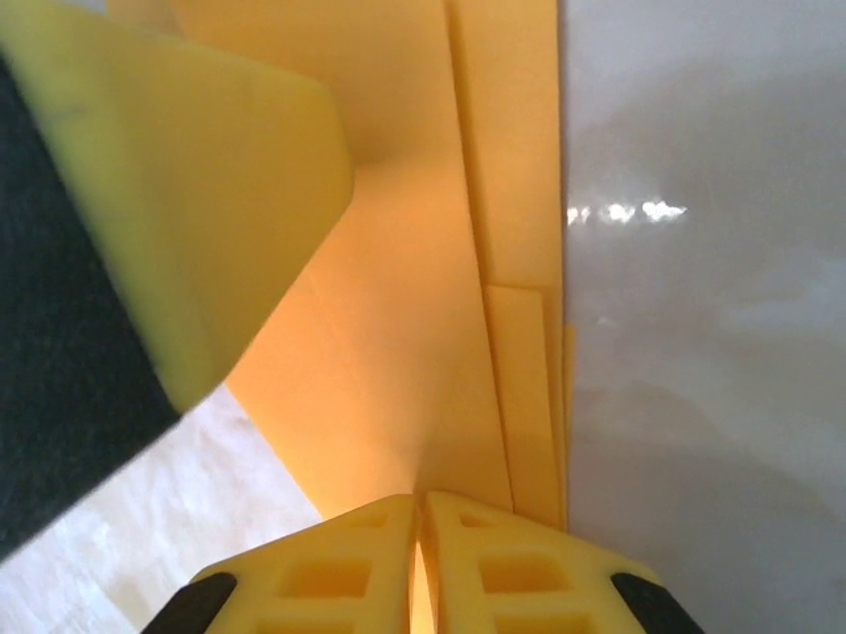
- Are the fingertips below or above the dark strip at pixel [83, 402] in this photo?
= below
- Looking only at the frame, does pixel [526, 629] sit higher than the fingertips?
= no
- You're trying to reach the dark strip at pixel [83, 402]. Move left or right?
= left
